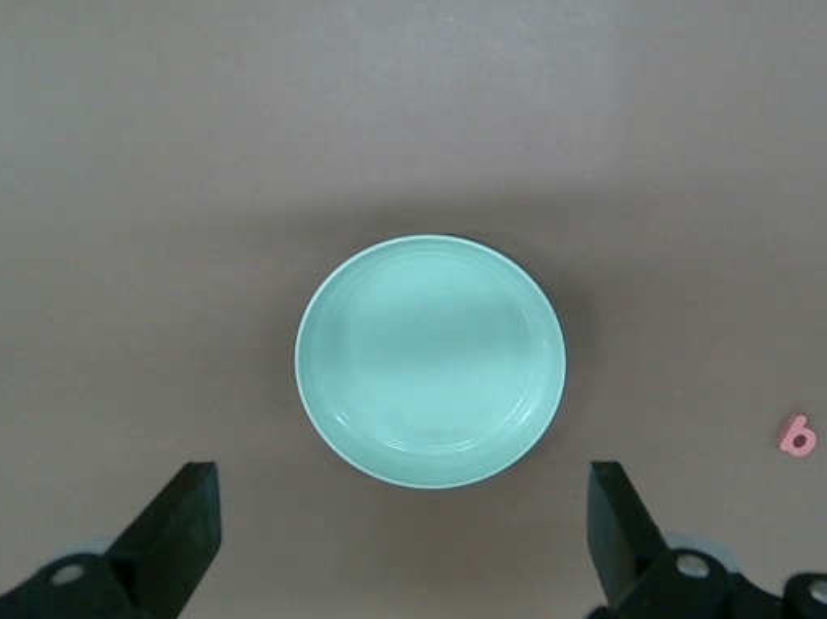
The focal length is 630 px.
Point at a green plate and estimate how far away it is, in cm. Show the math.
Location: (431, 348)
Endpoints: (295, 361), (565, 361)
Size in the image = 565 − 295 = 270 px
Actual size ≈ 19.7 cm
Distance = focal length × actual size ÷ size in the image = 630 × 19.7 ÷ 270 = 46.0 cm
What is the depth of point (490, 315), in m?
0.47
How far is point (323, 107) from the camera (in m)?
0.45
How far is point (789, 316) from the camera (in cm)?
47.2
